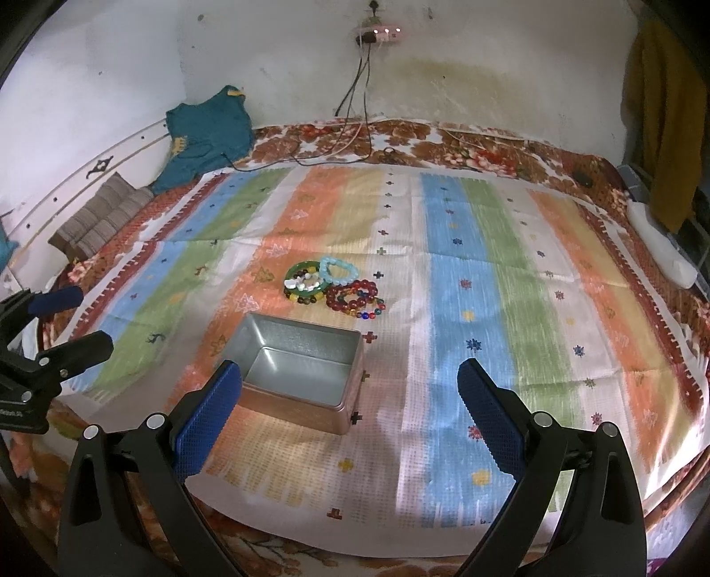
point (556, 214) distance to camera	581 millimetres
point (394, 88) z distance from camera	846 millimetres
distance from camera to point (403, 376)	305 millimetres
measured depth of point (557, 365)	297 millimetres
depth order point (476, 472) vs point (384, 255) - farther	point (384, 255)
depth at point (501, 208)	588 millimetres
